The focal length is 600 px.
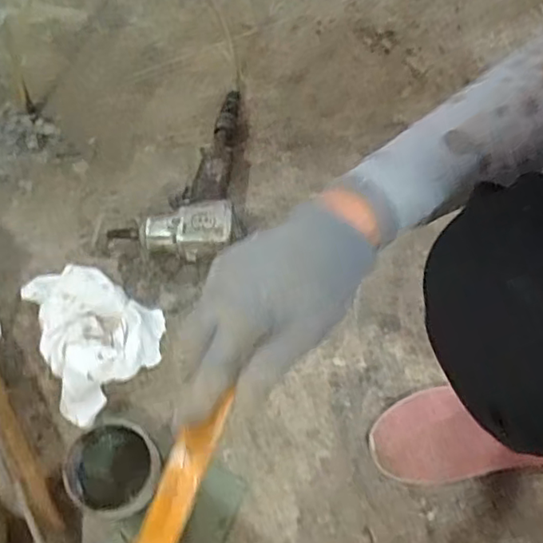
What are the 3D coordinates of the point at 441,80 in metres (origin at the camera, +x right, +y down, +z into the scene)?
(0.252, -0.284, 0.878)

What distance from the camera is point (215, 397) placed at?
328mm

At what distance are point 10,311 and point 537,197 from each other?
1.831ft

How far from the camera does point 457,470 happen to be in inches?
22.60

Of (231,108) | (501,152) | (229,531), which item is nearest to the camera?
(501,152)

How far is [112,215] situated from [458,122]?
1.558 feet

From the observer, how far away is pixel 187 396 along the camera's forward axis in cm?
64.1

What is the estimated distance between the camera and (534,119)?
1.215 ft

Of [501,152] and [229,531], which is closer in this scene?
[501,152]

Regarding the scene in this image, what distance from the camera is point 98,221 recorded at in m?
0.72

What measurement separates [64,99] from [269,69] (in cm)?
28.8

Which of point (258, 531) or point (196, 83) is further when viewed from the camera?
point (196, 83)

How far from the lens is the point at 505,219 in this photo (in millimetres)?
325

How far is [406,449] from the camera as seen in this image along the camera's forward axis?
0.58 m

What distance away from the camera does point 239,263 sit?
13.19 inches

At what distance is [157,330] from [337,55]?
50.1 centimetres

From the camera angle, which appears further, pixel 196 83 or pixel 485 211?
pixel 196 83

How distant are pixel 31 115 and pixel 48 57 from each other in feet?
0.35

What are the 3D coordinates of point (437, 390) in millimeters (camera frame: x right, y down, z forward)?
(175, 125, 630)

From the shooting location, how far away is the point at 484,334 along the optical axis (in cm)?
32.8

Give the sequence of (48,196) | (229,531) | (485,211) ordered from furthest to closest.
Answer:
(48,196) → (229,531) → (485,211)

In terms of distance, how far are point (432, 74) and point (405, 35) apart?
0.09 meters

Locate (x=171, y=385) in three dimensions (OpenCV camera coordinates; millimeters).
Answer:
(-108, 122, 644)
